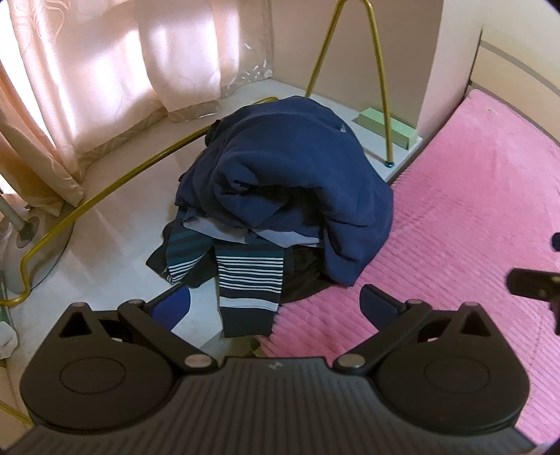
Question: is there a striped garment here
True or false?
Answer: true

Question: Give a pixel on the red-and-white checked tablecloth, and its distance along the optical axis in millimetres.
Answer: The camera can't see the red-and-white checked tablecloth from here.

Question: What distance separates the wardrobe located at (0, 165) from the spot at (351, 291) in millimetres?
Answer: I can't see the wardrobe here.

